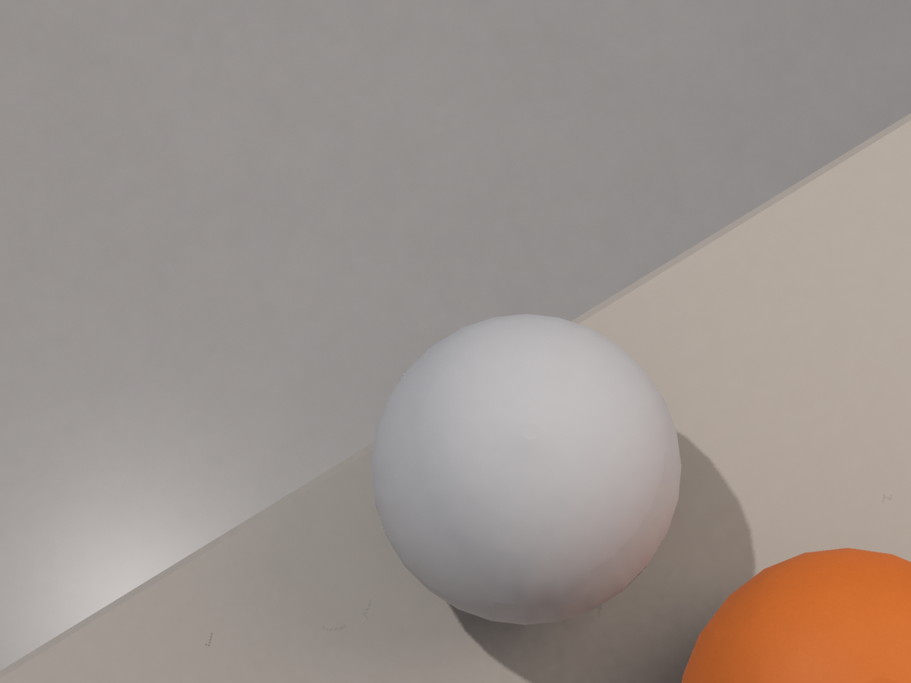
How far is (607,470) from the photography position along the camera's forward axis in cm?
39.6

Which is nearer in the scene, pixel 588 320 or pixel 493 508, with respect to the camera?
pixel 493 508

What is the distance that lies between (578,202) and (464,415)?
89.5 centimetres

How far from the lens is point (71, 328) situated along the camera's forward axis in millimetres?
1260

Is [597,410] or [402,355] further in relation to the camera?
[402,355]

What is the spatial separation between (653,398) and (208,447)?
0.85 metres

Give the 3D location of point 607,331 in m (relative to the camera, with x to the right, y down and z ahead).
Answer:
(0.036, -0.002, 0.469)

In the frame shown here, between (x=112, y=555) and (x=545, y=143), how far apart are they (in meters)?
0.39

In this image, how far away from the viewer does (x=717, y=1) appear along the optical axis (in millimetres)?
1323

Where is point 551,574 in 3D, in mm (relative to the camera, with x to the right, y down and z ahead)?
(19, 47, 400)

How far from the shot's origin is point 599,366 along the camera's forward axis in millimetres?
406

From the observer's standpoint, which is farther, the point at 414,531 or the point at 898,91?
the point at 898,91

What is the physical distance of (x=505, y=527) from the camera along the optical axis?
0.39m

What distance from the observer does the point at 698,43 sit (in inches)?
51.76

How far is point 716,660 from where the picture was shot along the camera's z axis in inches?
15.68

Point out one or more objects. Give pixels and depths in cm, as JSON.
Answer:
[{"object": "ball", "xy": [525, 469], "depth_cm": 39.3}]

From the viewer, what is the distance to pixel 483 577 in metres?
0.40
